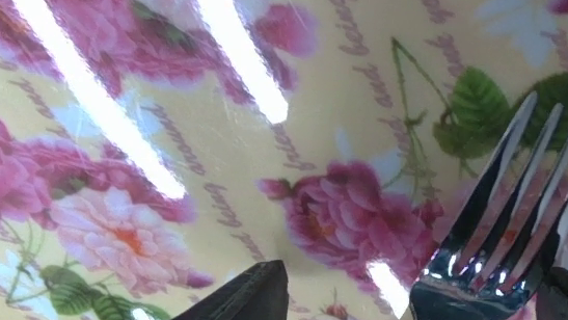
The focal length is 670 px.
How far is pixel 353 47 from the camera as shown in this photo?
123 mm

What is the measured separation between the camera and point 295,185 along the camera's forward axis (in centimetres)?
14.4

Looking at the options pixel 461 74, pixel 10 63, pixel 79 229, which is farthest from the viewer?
pixel 79 229

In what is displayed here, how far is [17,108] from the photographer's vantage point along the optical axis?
152 millimetres

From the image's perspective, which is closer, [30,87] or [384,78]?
[384,78]

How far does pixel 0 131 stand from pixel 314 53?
0.073m

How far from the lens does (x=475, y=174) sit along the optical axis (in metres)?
0.131

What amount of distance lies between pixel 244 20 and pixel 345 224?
0.049m

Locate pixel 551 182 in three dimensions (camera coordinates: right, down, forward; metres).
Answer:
(0.054, 0.004, 0.128)

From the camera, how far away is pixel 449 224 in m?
0.140

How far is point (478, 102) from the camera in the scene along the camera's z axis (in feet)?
0.402

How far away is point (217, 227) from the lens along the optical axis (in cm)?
15.6

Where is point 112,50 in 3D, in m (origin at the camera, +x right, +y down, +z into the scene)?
(-0.031, -0.021, 0.138)

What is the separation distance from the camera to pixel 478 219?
0.449 feet

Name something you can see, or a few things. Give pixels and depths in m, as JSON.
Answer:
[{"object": "flowered tray", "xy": [149, 144], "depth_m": 0.148}, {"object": "steel fork", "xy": [462, 293], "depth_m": 0.146}]

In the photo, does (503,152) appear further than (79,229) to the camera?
No

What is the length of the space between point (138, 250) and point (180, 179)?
2.6cm

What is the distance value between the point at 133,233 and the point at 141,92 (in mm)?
38
